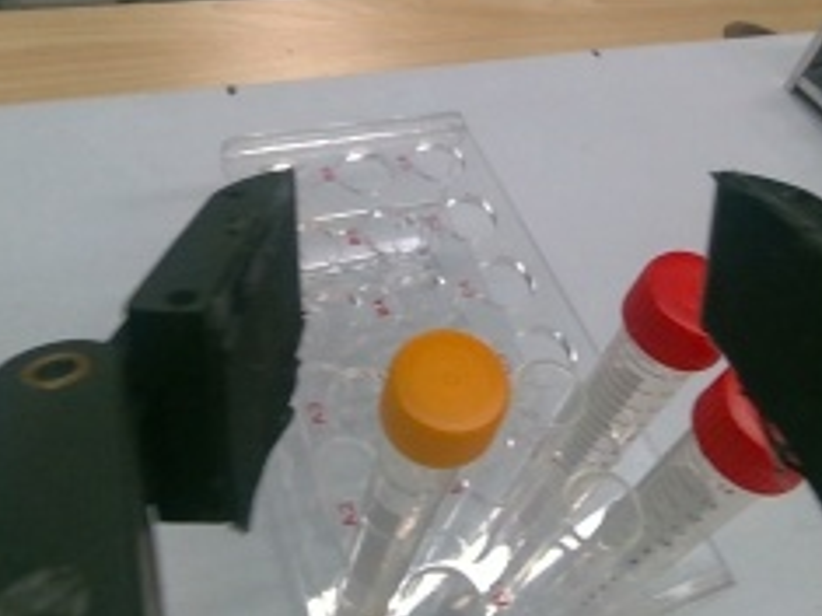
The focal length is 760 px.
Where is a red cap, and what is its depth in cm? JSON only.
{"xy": [666, 295], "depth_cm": 13.8}
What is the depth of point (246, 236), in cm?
8.4
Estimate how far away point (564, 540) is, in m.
0.162
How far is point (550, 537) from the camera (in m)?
0.163
